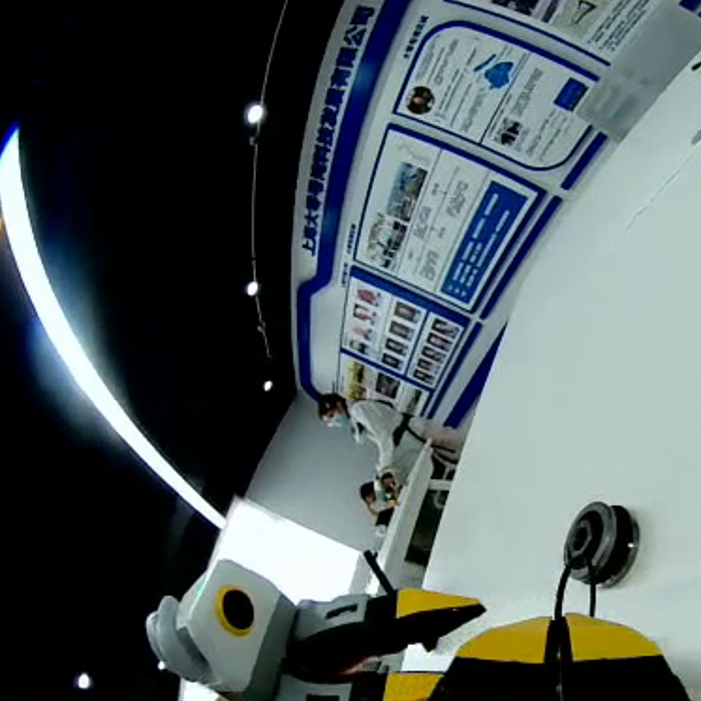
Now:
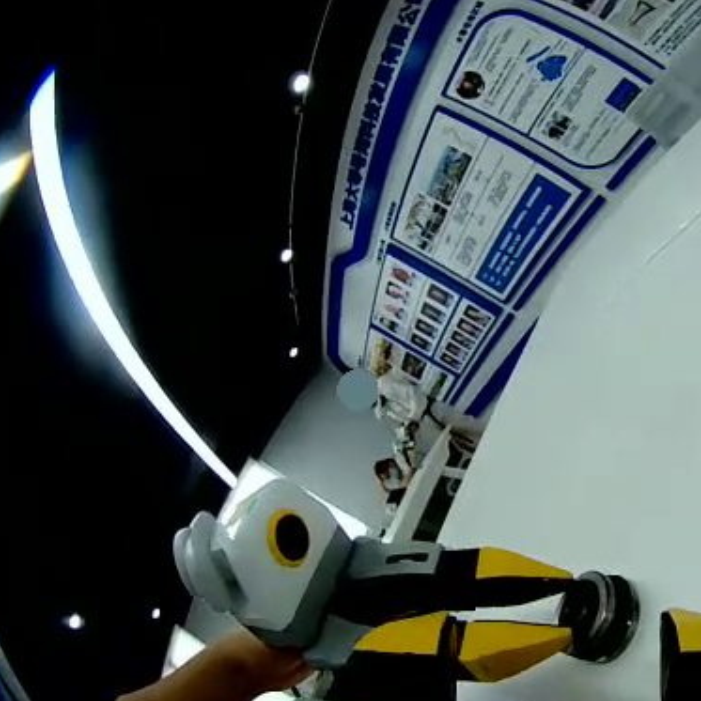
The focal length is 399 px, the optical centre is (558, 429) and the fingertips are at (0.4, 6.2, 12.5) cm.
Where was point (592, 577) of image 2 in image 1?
[595, 508]
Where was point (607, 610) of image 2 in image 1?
[609, 535]
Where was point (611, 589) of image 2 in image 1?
[613, 516]
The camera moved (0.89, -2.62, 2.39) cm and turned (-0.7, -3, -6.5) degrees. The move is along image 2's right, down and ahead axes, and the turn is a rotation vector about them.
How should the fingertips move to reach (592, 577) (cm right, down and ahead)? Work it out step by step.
Same point in image 1: (595, 508)
Lens distortion: too large to triangulate
Estimated depth ~ 17.2 cm
Right of the camera ~ 1.6 cm
Down from the camera ~ 6.7 cm
Offset = (right, down, depth) - fingertips = (1.6, 6.7, 17.2) - (0.4, 6.2, 12.5) = (1.2, 0.5, 4.7) cm
Between the fingers? no
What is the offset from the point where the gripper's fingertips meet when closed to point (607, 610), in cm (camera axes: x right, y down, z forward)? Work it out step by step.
Same point in image 1: (609, 535)
Lens distortion: too large to triangulate
Estimated depth ~ 15.4 cm
Right of the camera ~ 2.0 cm
Down from the camera ~ 7.6 cm
Offset = (right, down, depth) - fingertips = (2.0, 7.6, 15.4) - (0.4, 6.2, 12.5) = (1.6, 1.4, 2.9) cm
Between the fingers? no
